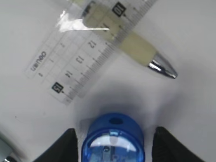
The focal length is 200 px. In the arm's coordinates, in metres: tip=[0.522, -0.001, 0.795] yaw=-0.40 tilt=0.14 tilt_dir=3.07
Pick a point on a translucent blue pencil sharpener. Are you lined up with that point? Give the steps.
Translucent blue pencil sharpener: at (113, 149)
Spot straight below the gripper: (113, 133)
Gap right in the image ≈ 0.001 m
Gap up in the image ≈ -0.003 m
Image right, in the arm's axes = (cos(yaw), sin(yaw)) = (cos(-0.40), sin(-0.40)) = (0.921, -0.389)
Image up, in the arm's axes = (-sin(yaw), cos(yaw)) = (0.389, 0.921)
Move = gap right * image right + gap up * image up = 0.001 * (0.921, -0.389) + (-0.003) * (0.389, 0.921) = (0.000, -0.003) m
Target = tip + move = (0.522, -0.001) + (0.000, -0.003) = (0.522, -0.004) m
Length of the move = sqrt(0.000^2 + (-0.003)^2) = 0.003 m
Lined up (within 0.02 m)? 0.003 < 0.02, so yes
